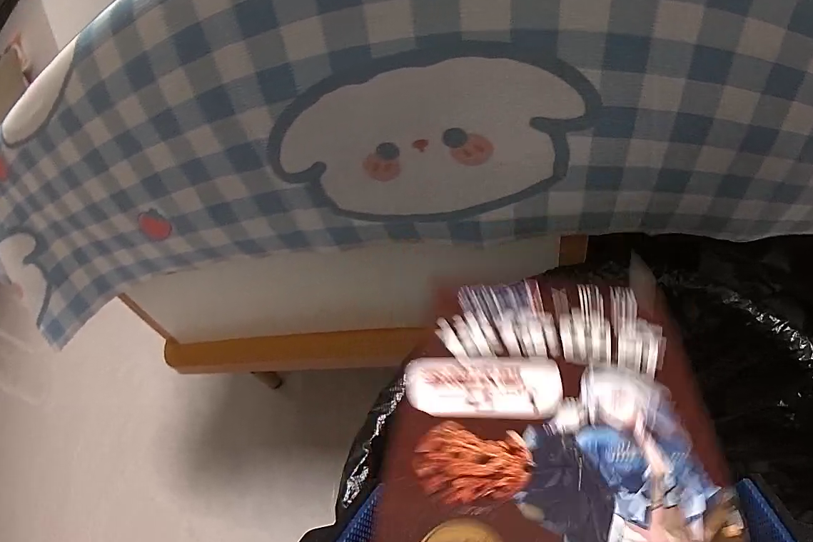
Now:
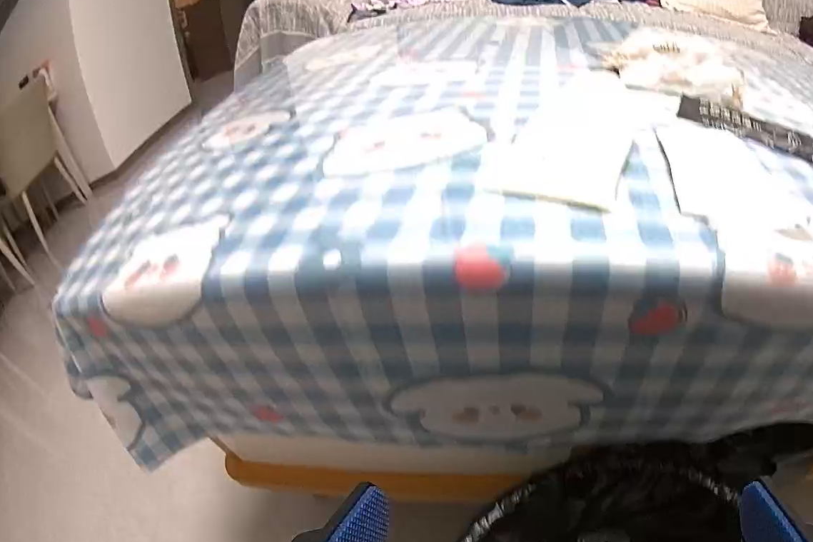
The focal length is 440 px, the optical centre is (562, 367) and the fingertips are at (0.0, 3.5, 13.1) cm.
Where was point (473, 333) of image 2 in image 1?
out of view
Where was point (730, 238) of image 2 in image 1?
out of view
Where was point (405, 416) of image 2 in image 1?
[302, 181]
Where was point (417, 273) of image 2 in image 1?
out of view
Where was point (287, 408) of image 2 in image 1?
[171, 206]
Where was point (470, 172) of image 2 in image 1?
out of view
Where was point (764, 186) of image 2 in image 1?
out of view
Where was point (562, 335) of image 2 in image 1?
out of view
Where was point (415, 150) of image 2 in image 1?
out of view
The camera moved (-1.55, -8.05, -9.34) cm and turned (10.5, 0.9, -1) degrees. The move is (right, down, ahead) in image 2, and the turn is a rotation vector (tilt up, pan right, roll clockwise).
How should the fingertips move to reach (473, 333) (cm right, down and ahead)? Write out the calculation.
In image 1: out of view, so can't triangulate
Estimated depth: about 19.3 cm
Right of the camera = (x - centre x) * depth / focal length = (473 - 562) * 19.3 / 440 = -3.9 cm
Down from the camera = (y - centre y) * depth / focal length = (333 - 367) * 19.3 / 440 = -1.5 cm
From the fingertips = (right, down, depth) - fingertips = (-3.9, -1.5, 19.3) - (0.0, 3.5, 13.1) = (-3.9, -5.0, 6.2) cm
If I closed now, would that point be between the fingertips? no
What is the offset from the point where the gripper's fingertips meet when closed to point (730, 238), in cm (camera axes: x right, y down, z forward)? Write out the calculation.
In image 1: out of view, so can't triangulate
Estimated depth: about 18.8 cm
Right of the camera: about 7.8 cm
Down from the camera: about -6.0 cm
From the fingertips = (right, down, depth) - fingertips = (7.8, -6.0, 18.8) - (0.0, 3.5, 13.1) = (7.8, -9.5, 5.7) cm
If I closed now, would that point be between the fingertips? no
